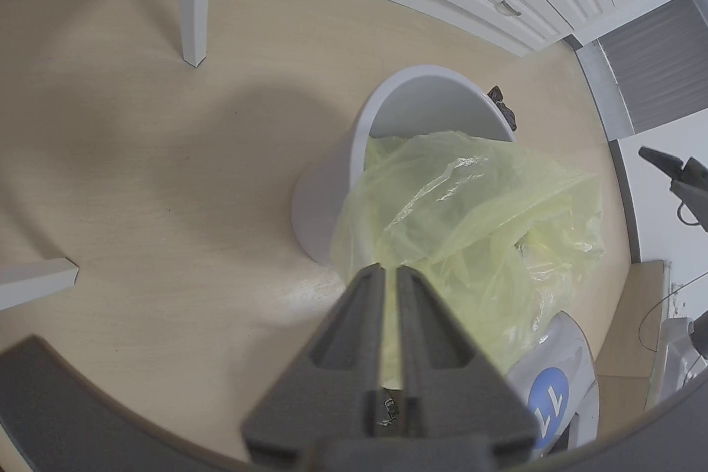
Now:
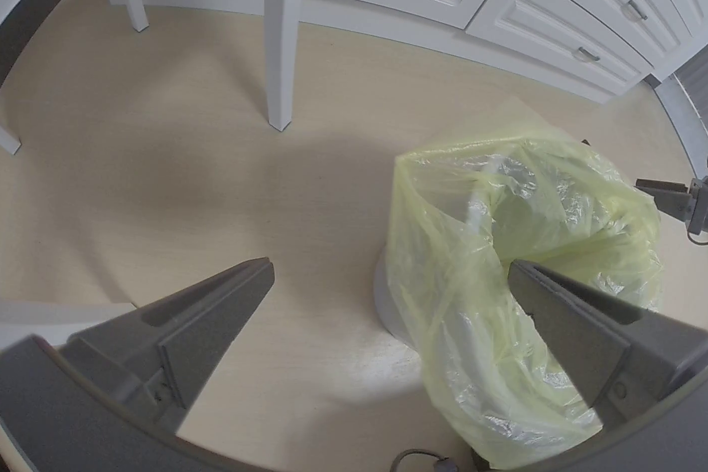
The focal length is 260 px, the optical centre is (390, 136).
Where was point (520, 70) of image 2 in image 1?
[442, 16]
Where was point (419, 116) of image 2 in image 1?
[336, 53]
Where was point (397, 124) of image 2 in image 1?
[313, 60]
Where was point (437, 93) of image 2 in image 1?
[356, 31]
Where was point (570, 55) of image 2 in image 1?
[492, 7]
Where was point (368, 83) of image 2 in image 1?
[286, 18]
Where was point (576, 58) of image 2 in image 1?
[498, 11]
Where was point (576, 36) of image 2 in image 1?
out of view
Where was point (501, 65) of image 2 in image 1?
[424, 10]
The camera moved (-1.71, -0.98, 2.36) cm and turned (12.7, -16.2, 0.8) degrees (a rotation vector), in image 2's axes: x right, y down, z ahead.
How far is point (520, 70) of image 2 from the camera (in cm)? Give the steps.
In image 1: (442, 16)
Lens distortion: too large to triangulate
Depth by eye ≈ 69.0 cm
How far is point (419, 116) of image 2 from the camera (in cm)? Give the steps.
In image 1: (336, 53)
Lens distortion: small
Without the rotation = (336, 53) rotated by (-12.7, 16.2, -0.8) degrees = (411, 115)
Disparity in x = 411 - 419 = -8 px, too small to triangulate
Depth by eye ≈ 49.0 cm
